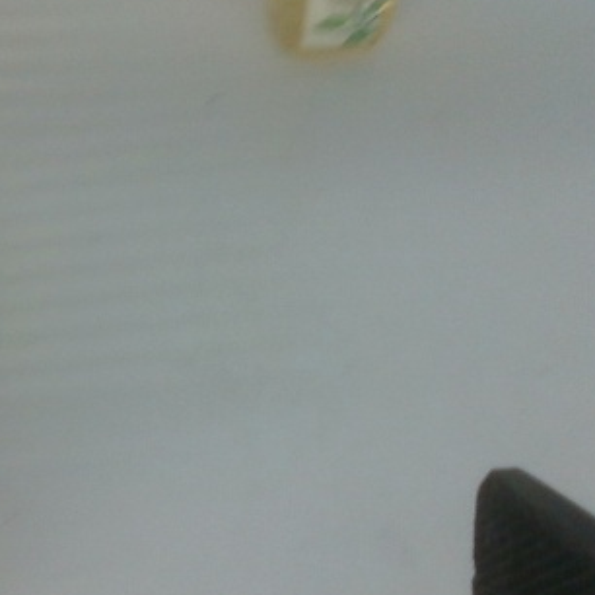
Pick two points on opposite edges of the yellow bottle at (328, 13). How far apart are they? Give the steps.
Physical size ≈ 5.9 cm
Opposite edges: (271, 13), (391, 13)
Size in pixels = 391 - 271 = 120 px
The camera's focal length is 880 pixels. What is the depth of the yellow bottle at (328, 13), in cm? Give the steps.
Distance = focal length · physical size / size in pixels = 880 · 5.9 / 120 = 43.3 cm
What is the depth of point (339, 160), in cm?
45.3
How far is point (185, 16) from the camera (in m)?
0.503
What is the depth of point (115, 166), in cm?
45.7
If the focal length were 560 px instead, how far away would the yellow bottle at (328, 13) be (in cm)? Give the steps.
Distance = focal length · physical size / size in pixels = 560 · 5.9 / 120 = 27.5 cm
